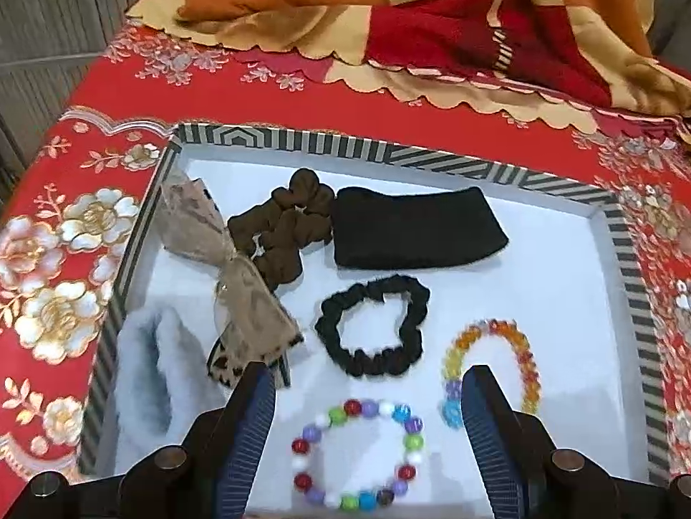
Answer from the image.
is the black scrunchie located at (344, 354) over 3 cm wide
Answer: yes
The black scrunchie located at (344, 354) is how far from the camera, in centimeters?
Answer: Looks like 24.2 cm.
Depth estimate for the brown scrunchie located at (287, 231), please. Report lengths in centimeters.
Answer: Roughly 25.8 cm.
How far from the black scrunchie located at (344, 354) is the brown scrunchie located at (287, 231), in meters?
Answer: 0.079 m
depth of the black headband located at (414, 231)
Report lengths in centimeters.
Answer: I'd say 26.4 cm.
